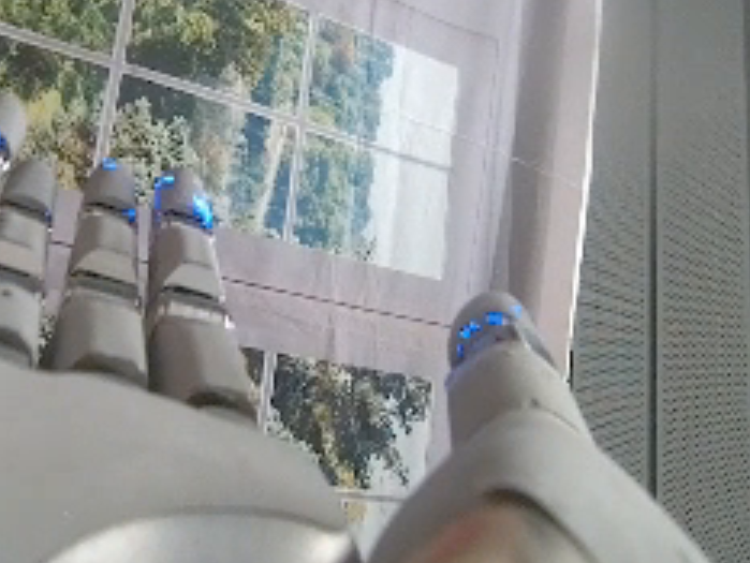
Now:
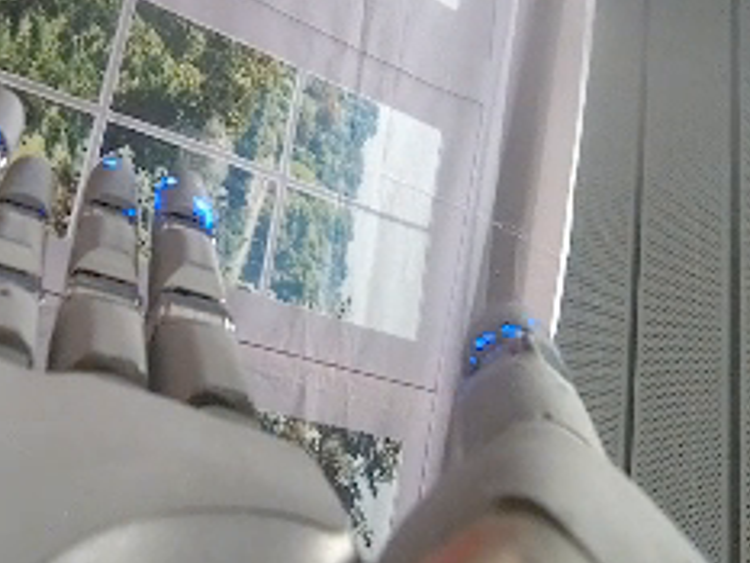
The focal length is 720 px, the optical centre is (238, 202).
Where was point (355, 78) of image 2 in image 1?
[369, 19]
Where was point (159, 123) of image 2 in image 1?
[173, 73]
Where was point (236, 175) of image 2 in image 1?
[254, 122]
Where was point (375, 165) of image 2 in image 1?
[392, 106]
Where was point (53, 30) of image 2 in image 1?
out of view
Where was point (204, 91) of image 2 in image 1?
[217, 39]
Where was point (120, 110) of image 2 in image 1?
[135, 62]
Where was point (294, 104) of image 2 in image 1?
[308, 48]
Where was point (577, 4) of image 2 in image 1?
out of view
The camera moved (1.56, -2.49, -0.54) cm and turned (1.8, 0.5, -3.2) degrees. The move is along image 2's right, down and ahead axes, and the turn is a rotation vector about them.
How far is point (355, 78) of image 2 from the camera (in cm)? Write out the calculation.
Same point in image 1: (369, 19)
Lens distortion: small, but non-square pixels can throw off triangulation
Estimated depth: about 80.5 cm
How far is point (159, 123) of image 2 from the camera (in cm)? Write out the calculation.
Same point in image 1: (173, 73)
Lens distortion: small, but non-square pixels can throw off triangulation
Estimated depth: about 69.4 cm
